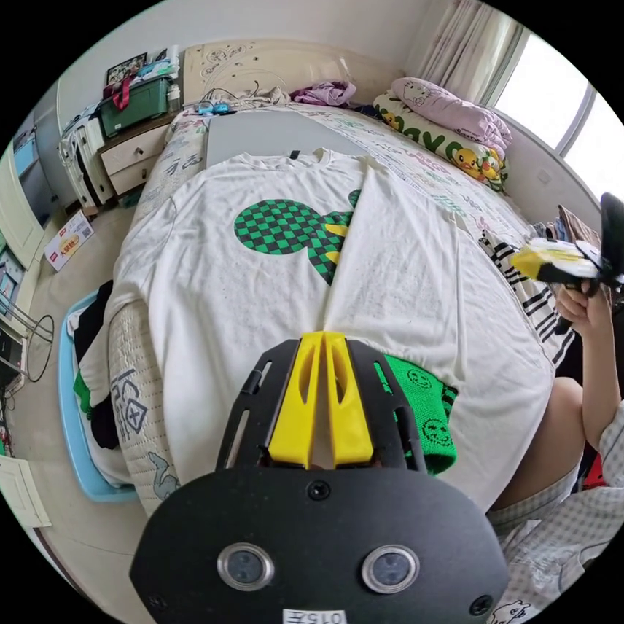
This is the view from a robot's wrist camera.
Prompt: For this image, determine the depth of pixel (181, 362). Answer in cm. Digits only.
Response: 24.1

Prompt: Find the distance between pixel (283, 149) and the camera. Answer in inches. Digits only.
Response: 23.7

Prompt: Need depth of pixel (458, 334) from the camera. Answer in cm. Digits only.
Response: 29.4

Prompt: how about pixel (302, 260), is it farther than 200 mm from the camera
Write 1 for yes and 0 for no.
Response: 1

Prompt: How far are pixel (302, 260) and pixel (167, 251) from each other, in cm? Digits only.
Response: 27.2

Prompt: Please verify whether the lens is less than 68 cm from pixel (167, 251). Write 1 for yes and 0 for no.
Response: 1

